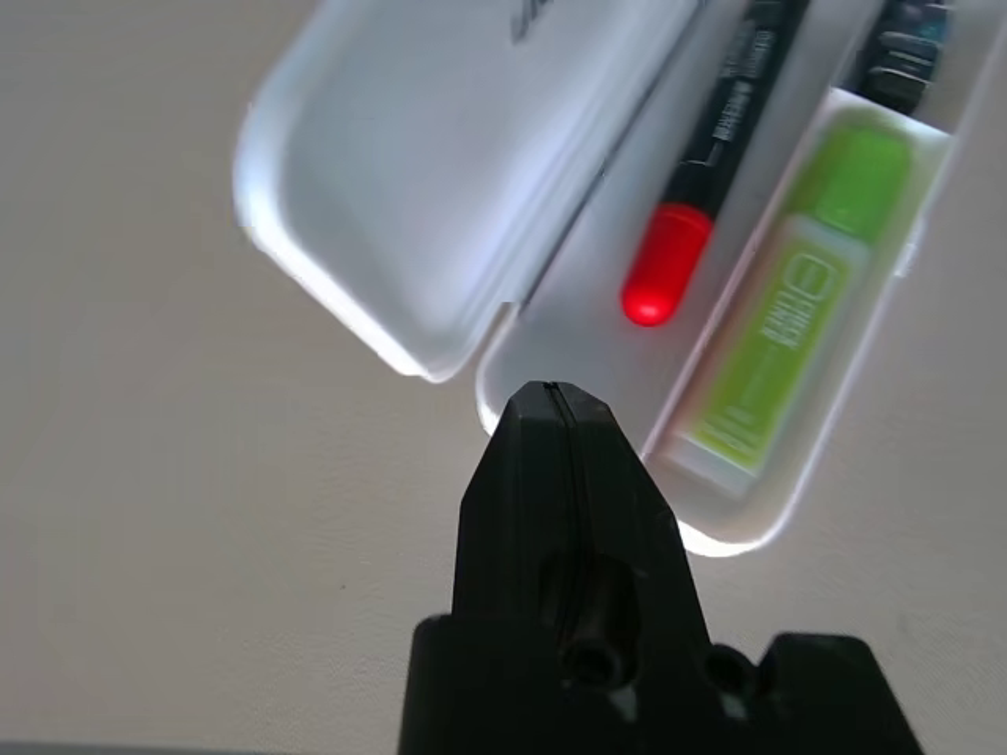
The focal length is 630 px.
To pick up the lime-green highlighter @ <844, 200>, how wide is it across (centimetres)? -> Looks like 2.1 cm.
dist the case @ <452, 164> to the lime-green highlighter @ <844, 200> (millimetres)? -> That's roughly 111 mm.
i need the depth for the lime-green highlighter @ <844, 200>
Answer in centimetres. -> Roughly 17.3 cm from the viewpoint.
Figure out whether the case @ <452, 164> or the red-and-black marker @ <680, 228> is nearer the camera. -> The case is nearer the lens.
